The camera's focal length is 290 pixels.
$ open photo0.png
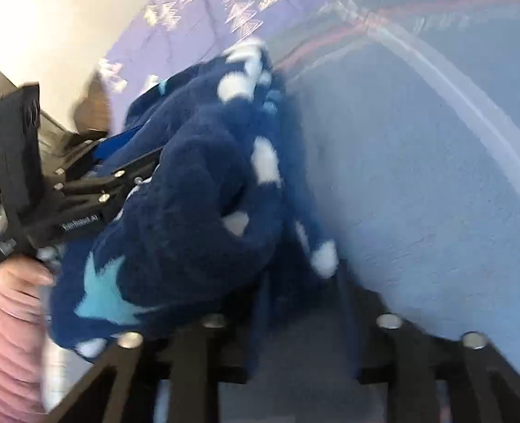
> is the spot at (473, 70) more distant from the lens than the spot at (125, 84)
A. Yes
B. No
B
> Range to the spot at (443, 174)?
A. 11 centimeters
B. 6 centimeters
A
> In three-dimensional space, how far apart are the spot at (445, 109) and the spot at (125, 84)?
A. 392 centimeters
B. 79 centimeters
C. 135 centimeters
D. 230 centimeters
C
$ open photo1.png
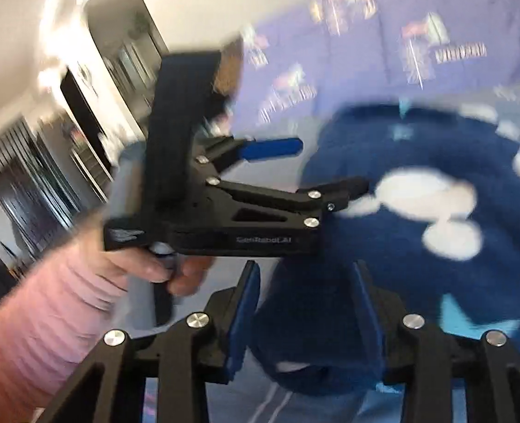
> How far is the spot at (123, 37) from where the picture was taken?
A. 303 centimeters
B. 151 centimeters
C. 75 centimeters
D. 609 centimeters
A
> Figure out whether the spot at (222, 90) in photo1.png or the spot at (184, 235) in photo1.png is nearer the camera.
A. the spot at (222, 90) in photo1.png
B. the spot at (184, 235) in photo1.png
B
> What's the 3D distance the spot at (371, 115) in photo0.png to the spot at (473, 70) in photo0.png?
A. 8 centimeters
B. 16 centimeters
A
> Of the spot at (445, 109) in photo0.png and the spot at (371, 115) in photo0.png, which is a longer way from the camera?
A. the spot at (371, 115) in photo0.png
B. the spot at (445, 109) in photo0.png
A
